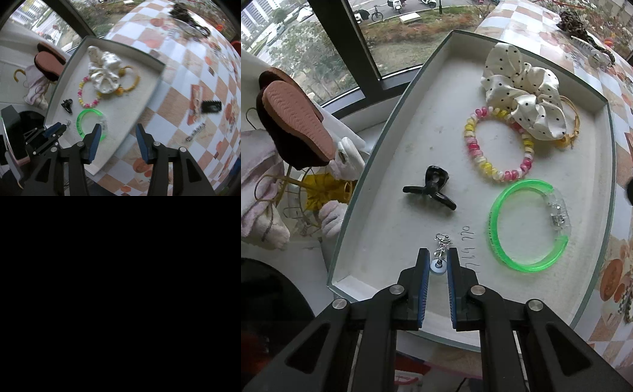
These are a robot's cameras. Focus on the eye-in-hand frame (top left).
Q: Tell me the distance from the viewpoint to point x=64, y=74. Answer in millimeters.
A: 205
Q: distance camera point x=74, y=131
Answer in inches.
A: 8.5
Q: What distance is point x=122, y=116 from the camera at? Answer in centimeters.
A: 19.0
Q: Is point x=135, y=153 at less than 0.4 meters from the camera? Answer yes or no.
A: Yes
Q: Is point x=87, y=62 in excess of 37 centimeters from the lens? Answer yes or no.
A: No
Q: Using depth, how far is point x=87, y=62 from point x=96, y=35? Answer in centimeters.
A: 63.1
